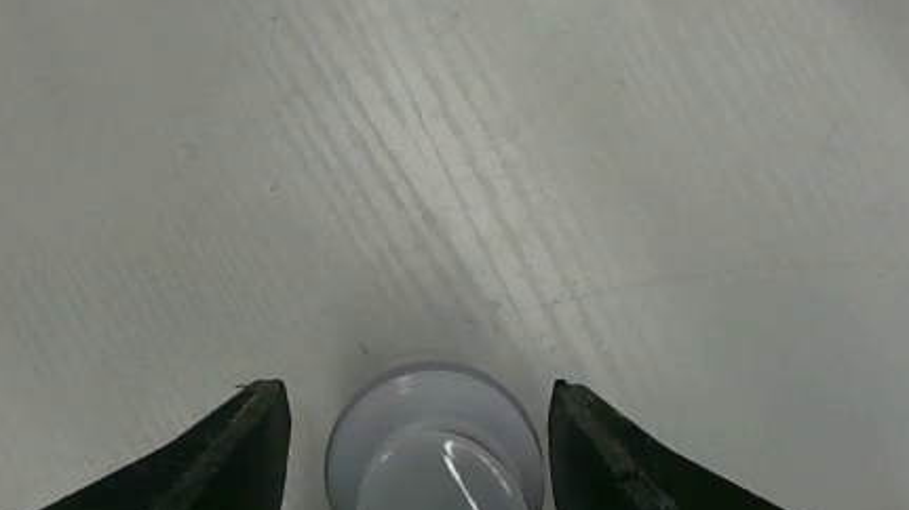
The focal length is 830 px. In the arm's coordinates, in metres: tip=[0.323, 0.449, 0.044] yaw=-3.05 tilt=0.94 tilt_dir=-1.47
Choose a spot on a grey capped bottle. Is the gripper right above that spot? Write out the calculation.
Grey capped bottle: at (441, 508)
Where the gripper would land: (414, 399)
Gap right in the picture ≈ 0.005 m
Gap up in the picture ≈ -0.015 m
Picture right, in the arm's axes = (cos(yaw), sin(yaw)) = (cos(-3.05), sin(-3.05)) = (-0.996, -0.091)
Picture up, in the arm's axes = (-sin(yaw), cos(yaw)) = (0.091, -0.996)
Move = gap right × picture right + gap up × picture up = 0.005 × (-0.996, -0.091) + (-0.015) × (0.091, -0.996) = (-0.006, 0.014) m
New position = tip + move = (0.323, 0.449) + (-0.006, 0.014) = (0.317, 0.463) m
Distance to move = √((-0.006)² + 0.014²) = 0.015 m
Lined up (within 0.02 m)? 0.015 < 0.02, so yes
